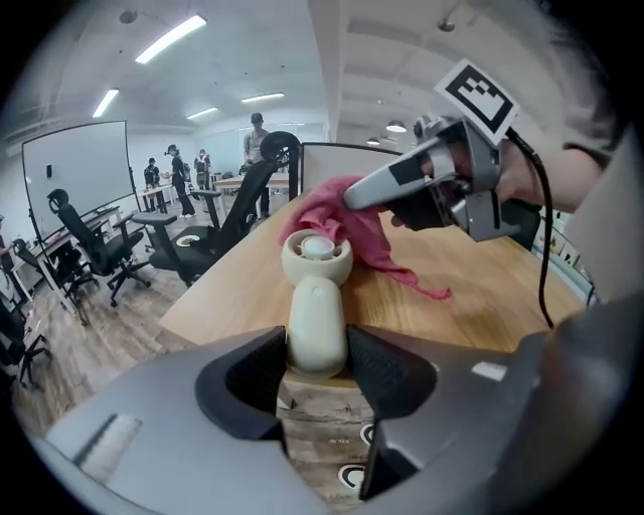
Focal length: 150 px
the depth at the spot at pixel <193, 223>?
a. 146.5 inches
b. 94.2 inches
b
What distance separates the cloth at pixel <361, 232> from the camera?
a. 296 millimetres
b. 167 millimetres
b
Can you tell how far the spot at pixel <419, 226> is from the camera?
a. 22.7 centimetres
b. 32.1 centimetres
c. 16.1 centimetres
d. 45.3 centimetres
c
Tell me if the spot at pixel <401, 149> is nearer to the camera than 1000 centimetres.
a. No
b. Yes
b
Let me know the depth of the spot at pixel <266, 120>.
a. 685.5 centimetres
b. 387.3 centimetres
b
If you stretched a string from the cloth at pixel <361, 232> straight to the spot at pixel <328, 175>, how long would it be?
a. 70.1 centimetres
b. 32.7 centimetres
a
